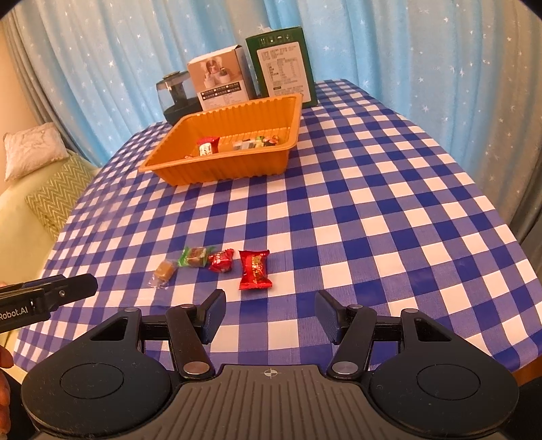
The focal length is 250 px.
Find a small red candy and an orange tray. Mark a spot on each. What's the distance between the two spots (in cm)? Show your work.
Small red candy: at (221, 260), depth ~ 26.6 cm
Orange tray: at (217, 169), depth ~ 38.2 cm
Offset in the image plane ~ 13.2 cm
Depth offset = 38.2 - 26.6 = 11.6 cm
Total distance = sqrt(offset in the image plane**2 + depth offset**2) = sqrt(13.2**2 + 11.6**2) = 17.6 cm
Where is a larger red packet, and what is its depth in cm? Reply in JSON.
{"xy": [254, 269], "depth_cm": 25.1}
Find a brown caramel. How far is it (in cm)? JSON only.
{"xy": [164, 271], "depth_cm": 28.5}
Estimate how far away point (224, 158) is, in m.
0.353
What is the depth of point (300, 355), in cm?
19.6
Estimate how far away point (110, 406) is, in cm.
3.7
